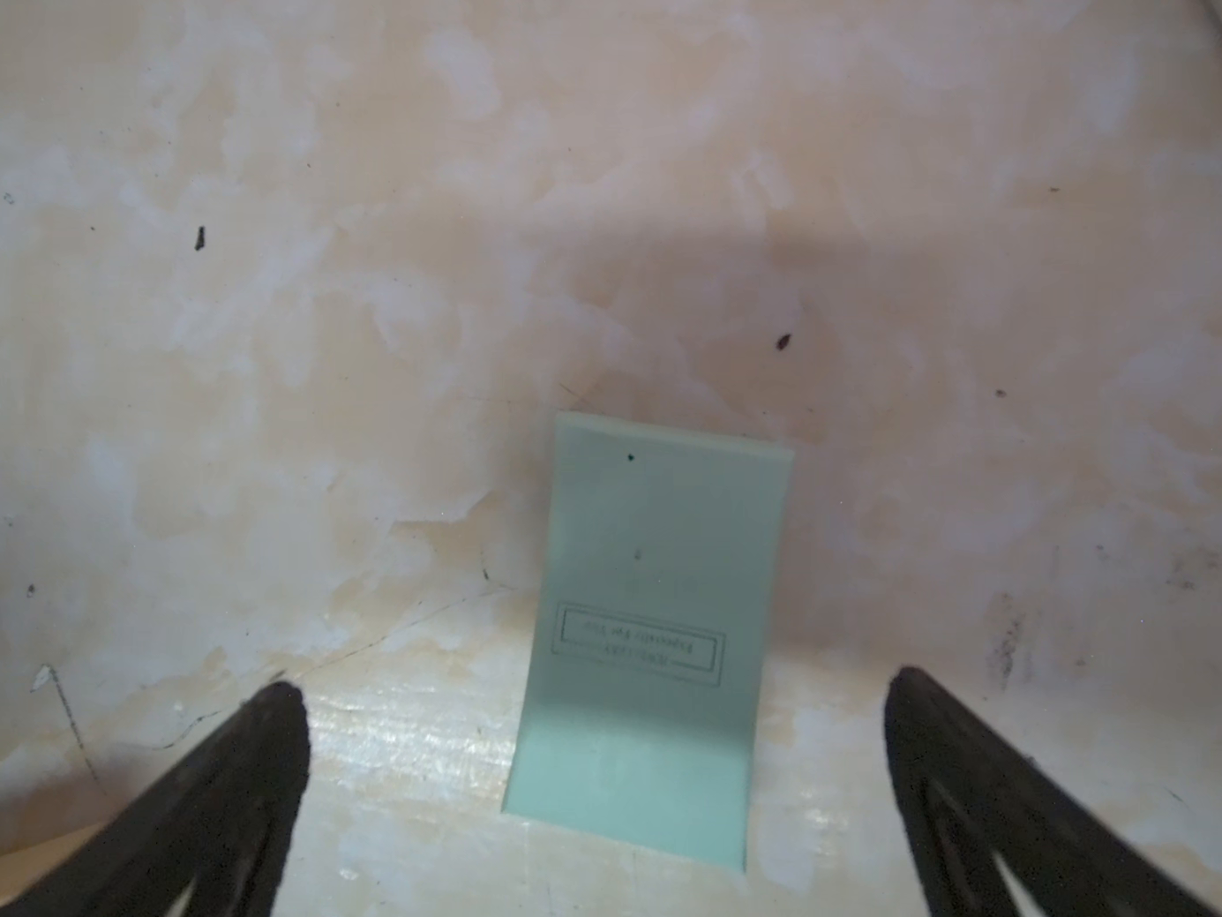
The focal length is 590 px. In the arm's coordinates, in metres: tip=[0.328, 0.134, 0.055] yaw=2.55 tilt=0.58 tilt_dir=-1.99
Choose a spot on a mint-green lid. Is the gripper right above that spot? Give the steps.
Mint-green lid: at (651, 627)
Going straight down, the gripper lands at: (615, 649)
Offset right in the picture ≈ 0.007 m
Offset up in the picture ≈ 0.005 m
Picture right, in the arm's axes = (cos(yaw), sin(yaw)) = (cos(2.55), sin(2.55)) = (-0.830, 0.558)
Picture up, in the arm's axes = (-sin(yaw), cos(yaw)) = (-0.558, -0.830)
Move = offset right · picture right + offset up · picture up = 0.007 · (-0.830, 0.558) + 0.005 · (-0.558, -0.830) = (-0.009, 0.000) m
Goal = tip + move = (0.328, 0.134) + (-0.009, 0.000) = (0.319, 0.134) m
Length of the move = √((-0.009)² + 0.000²) = 0.009 m
Lined up (within 0.02 m)? 0.009 < 0.02, so yes
